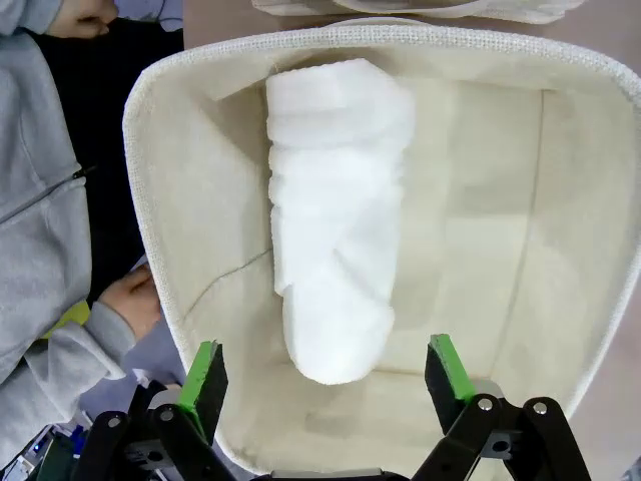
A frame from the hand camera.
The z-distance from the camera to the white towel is 20 cm.
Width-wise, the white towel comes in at 8 cm.
